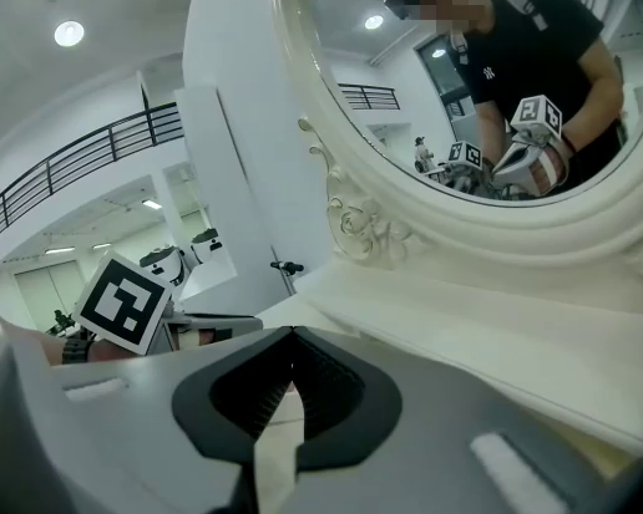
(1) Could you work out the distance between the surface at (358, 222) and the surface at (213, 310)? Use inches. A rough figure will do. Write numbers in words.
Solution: thirty-nine inches
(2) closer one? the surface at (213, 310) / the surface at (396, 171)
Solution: the surface at (396, 171)
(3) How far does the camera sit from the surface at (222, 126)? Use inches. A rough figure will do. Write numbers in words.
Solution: thirty-two inches
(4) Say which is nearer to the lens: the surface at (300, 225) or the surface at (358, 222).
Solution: the surface at (358, 222)
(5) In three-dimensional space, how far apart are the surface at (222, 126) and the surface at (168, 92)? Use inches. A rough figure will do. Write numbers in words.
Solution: one hundred forty-nine inches
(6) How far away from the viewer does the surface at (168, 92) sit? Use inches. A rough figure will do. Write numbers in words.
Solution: eighty-six inches
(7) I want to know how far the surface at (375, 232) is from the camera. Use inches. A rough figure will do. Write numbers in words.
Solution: twelve inches
